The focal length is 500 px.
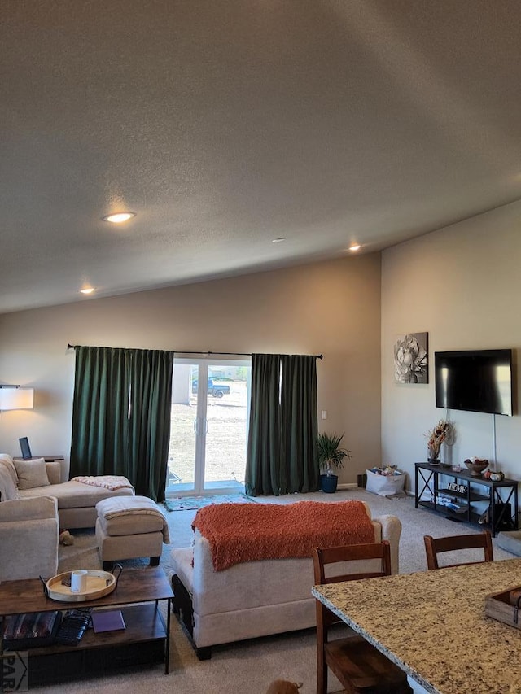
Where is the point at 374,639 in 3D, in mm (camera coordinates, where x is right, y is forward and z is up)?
(329, 1452, -848)

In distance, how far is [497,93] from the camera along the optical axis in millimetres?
2645

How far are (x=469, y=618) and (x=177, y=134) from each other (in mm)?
2044

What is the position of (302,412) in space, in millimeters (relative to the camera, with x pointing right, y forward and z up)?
(622, 7445, -967)

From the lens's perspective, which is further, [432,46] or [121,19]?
[432,46]

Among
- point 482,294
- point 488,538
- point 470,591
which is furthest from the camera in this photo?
point 482,294

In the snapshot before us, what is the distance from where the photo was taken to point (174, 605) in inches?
138

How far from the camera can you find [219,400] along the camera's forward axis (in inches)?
285

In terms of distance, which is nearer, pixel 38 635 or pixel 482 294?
pixel 38 635

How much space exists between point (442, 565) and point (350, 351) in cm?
390

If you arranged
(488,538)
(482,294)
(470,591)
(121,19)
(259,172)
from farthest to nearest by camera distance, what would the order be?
(482,294), (259,172), (488,538), (470,591), (121,19)

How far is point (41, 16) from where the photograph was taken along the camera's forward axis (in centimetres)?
118

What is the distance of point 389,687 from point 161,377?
5.22 metres

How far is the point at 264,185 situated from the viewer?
3066mm

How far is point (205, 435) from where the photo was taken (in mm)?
7105

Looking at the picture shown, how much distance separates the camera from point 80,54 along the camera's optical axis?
1.36 metres

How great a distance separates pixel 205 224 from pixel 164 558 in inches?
121

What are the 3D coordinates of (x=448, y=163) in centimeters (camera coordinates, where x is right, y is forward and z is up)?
(137, 365, 134)

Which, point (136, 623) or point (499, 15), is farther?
point (136, 623)

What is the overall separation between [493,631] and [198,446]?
5.81 m

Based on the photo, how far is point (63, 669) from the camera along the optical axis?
2719mm

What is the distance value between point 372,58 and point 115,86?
106 cm

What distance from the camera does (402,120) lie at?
267cm
